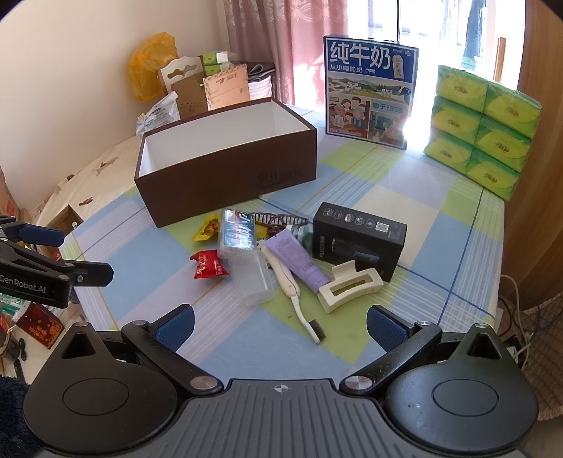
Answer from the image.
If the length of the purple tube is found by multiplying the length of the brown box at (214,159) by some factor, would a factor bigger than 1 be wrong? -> yes
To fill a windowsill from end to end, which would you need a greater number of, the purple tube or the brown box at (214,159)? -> the purple tube
